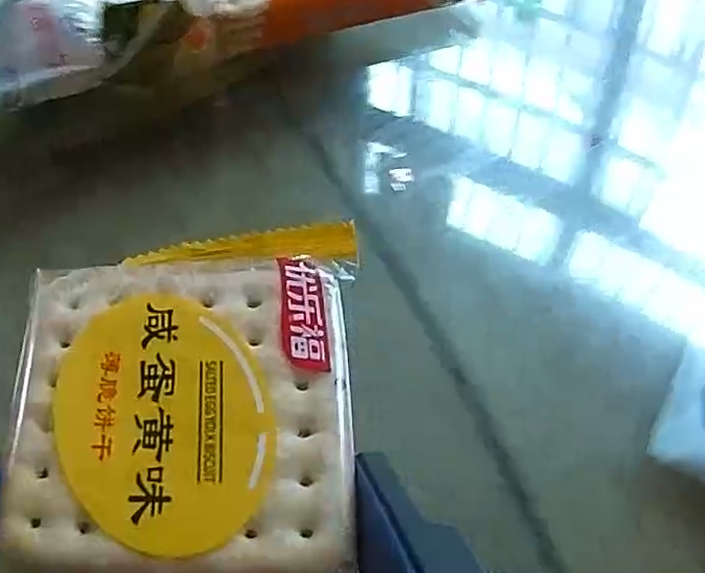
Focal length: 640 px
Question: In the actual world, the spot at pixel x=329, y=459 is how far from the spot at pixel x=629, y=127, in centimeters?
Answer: Around 19.6 cm.

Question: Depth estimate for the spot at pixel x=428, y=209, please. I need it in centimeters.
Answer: Around 21.2 cm.

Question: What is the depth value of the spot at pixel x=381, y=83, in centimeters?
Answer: Around 25.2 cm.

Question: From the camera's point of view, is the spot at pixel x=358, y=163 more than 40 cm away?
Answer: No.

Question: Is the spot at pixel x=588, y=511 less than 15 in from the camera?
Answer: Yes.

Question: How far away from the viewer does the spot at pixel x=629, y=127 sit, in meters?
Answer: Around 0.238 m.

